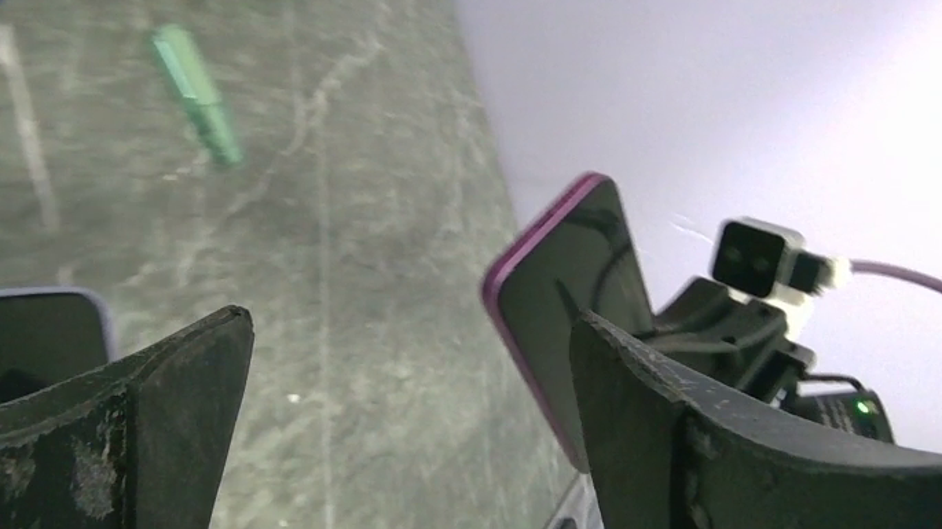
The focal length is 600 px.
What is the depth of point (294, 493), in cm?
33.5
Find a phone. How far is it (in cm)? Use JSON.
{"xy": [565, 272], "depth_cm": 22.7}
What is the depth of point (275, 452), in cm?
33.2
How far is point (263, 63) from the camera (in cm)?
42.0
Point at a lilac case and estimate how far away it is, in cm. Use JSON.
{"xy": [590, 182], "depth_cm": 22.1}
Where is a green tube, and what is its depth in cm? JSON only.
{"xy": [184, 69], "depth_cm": 33.6}
